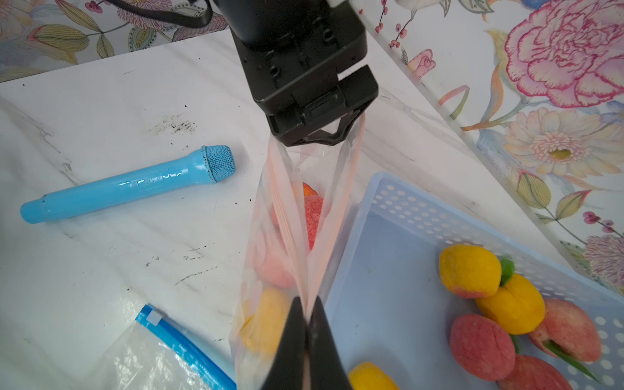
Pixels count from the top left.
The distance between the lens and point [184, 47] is 399 mm.
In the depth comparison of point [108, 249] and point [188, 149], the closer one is point [108, 249].
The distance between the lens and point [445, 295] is 297 mm.
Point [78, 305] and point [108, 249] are 57 mm apart.
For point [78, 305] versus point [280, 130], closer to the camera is point [280, 130].
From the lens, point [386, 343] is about 266 mm away.
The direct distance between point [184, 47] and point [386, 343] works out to 541 mm.
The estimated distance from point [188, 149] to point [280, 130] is 254 mm.
